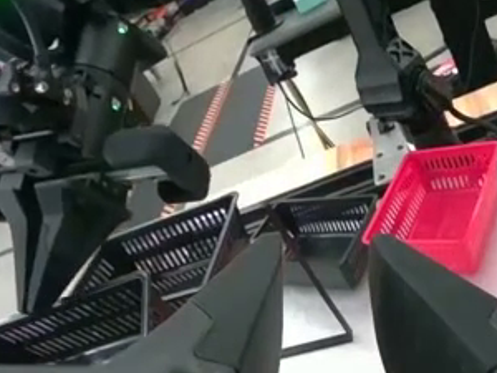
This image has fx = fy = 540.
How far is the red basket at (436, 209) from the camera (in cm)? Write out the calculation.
Real size ≈ 12.6 cm
Edge pixels: (392, 181), (495, 213)
Apparent size = √((495 - 392)² + (213 - 181)²) = 108 px
Depth = focal length · real size / apparent size = 540 · 12.6 / 108 = 63.0 cm
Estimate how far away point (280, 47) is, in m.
1.088
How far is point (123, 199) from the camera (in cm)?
34.2
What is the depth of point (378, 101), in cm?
64.7
